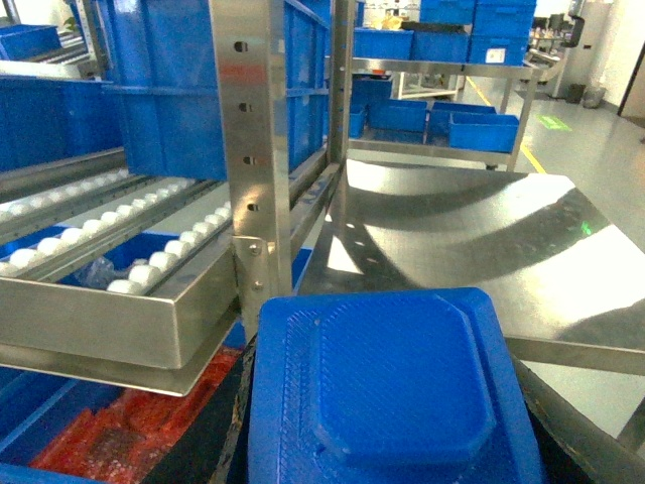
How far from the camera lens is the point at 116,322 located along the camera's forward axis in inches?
13.27

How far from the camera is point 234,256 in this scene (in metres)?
0.445

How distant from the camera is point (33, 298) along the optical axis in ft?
1.121

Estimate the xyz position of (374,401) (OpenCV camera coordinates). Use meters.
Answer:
(0.007, 0.023, 0.064)

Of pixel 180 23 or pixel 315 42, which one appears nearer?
pixel 180 23

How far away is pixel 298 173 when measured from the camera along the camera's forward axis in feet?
2.559

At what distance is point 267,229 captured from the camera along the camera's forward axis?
1.396 feet

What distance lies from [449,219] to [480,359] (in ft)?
2.419

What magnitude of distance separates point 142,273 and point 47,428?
498 mm

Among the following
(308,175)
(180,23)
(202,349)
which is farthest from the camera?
(308,175)

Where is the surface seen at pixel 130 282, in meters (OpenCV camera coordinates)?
(-0.199, 0.030, 0.402)

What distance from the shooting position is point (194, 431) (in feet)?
0.220

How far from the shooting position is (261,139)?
1.238 feet

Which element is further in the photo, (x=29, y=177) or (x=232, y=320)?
(x=29, y=177)

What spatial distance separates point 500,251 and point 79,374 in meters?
0.600

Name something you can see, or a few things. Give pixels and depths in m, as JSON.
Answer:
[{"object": "roller shelf", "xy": [122, 327], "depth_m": 0.338}, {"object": "blue block", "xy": [393, 394], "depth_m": 0.065}]

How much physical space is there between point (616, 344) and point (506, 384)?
52.3 centimetres

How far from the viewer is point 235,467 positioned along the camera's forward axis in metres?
0.062
